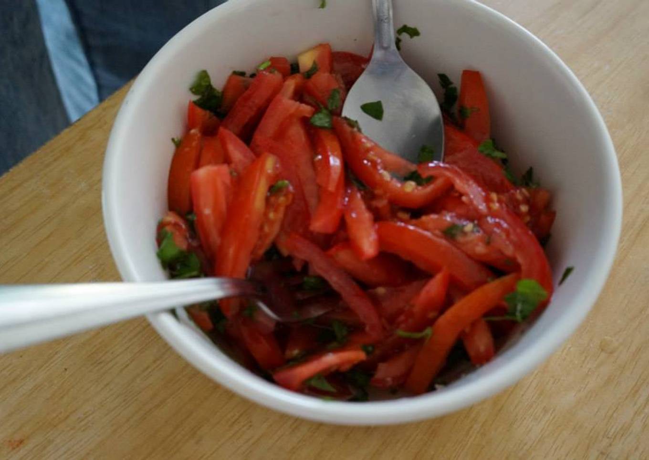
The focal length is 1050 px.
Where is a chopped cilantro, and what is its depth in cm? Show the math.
Pixel: (205, 93)
Edge pixels: (197, 74), (214, 112)
Size in pixels = sqrt((214 - 197)**2 + (112 - 74)**2) = 42 px
True size ~ 1.6 cm
Distance from the camera = focal length * true size / size in pixels = 1050 * 1.6 / 42 = 40.0 cm
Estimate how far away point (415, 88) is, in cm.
41.6
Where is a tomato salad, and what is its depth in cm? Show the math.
Pixel: (351, 232)
Edge pixels: (173, 157), (540, 309)
Size in pixels = sqrt((540 - 173)**2 + (309 - 157)**2) = 397 px
True size ~ 14.1 cm
Distance from the camera = focal length * true size / size in pixels = 1050 * 14.1 / 397 = 37.3 cm
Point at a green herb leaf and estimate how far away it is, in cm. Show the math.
Pixel: (525, 299)
Edge pixels: (510, 316), (538, 283)
Size in pixels = sqrt((538 - 510)**2 + (316 - 283)**2) = 43 px
True size ~ 1.4 cm
Distance from the camera = focal length * true size / size in pixels = 1050 * 1.4 / 43 = 34.2 cm
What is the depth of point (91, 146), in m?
0.442
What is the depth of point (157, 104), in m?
0.383
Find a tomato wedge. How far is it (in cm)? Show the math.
Pixel: (244, 221)
Edge pixels: (223, 313), (265, 153)
Size in pixels = sqrt((265 - 223)**2 + (313 - 153)**2) = 165 px
True size ~ 5.7 cm
Distance from the camera = focal length * true size / size in pixels = 1050 * 5.7 / 165 = 36.3 cm
